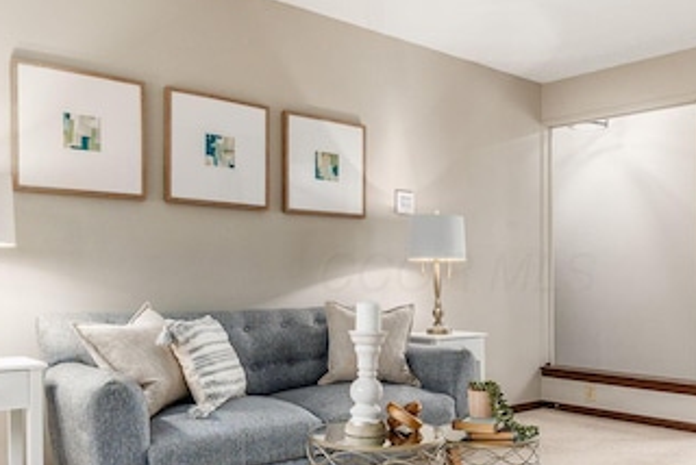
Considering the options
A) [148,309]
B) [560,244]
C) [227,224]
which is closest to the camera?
[148,309]

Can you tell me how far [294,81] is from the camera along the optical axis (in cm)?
429

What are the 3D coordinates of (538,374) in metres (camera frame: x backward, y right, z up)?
(-5.44, 1.46, -1.09)

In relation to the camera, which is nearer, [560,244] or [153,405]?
[153,405]

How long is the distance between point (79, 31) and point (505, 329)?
3281mm

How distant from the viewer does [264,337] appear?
3628mm

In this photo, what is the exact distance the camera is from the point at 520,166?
5.42 meters

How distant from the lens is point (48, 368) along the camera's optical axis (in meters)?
3.16

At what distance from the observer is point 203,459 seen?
2.73 meters

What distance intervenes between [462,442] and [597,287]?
3.68m

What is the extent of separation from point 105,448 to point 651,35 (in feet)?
12.8

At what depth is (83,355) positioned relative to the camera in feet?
10.4

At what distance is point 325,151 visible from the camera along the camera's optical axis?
436 cm

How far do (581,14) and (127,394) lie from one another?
3.21 meters

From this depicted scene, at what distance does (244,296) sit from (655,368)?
320 cm

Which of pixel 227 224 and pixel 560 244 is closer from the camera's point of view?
pixel 227 224

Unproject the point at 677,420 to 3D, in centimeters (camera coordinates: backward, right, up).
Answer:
(-459, 220, -126)

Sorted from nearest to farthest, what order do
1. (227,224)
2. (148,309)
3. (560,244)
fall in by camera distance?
1. (148,309)
2. (227,224)
3. (560,244)

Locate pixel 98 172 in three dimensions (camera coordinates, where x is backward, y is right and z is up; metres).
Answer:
(-3.60, -1.12, 0.27)

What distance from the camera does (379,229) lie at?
15.1ft

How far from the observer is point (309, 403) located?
3271 mm

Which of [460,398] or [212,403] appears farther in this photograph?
[460,398]

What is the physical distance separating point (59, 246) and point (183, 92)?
96cm
